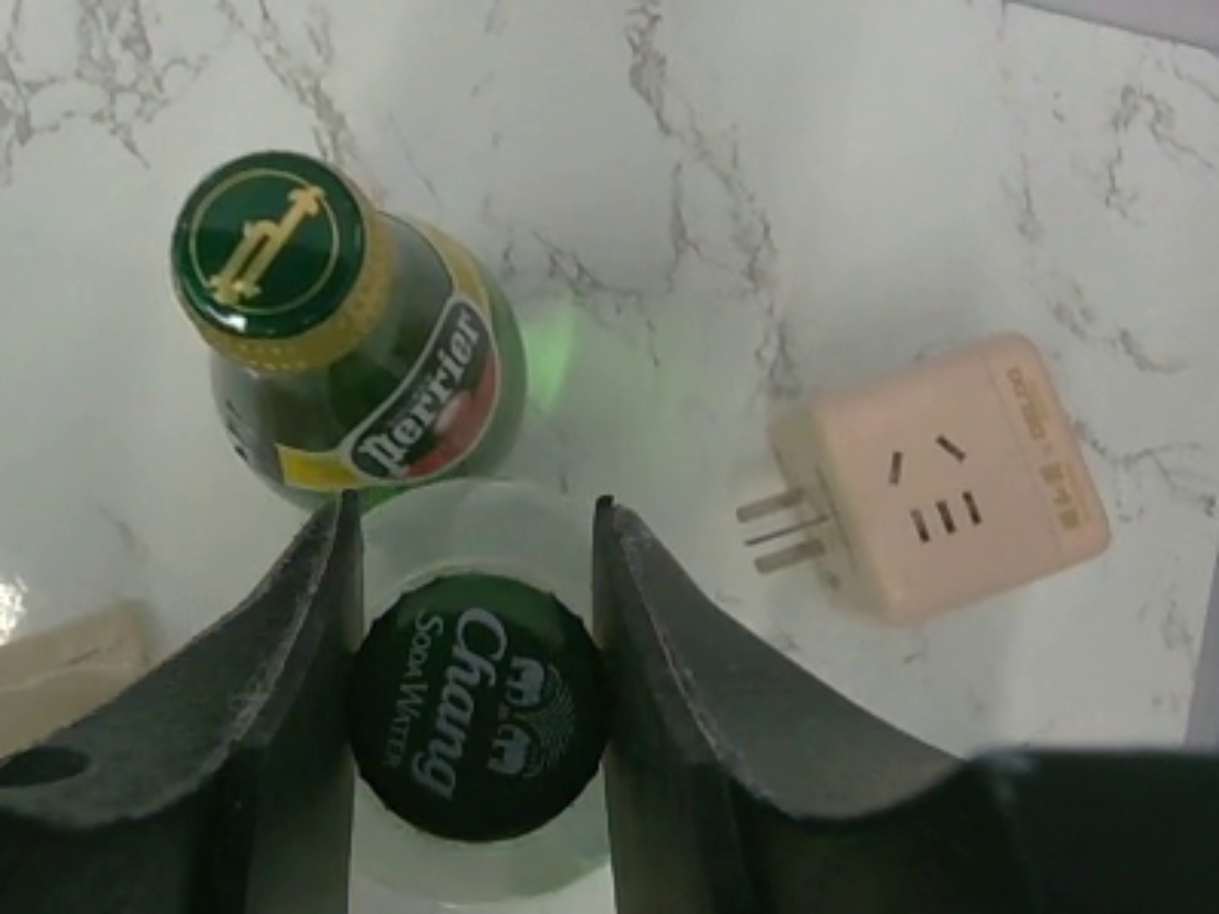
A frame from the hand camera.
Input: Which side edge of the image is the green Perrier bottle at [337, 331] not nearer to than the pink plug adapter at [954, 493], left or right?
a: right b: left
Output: a
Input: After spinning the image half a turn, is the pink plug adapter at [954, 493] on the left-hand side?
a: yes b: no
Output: a
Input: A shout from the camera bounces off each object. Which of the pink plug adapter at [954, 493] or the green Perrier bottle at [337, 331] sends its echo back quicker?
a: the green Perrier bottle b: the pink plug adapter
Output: a
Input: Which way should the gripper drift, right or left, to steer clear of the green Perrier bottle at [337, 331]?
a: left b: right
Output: b
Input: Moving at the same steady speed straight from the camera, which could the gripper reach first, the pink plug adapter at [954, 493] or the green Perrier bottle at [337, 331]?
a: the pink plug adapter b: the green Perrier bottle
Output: b
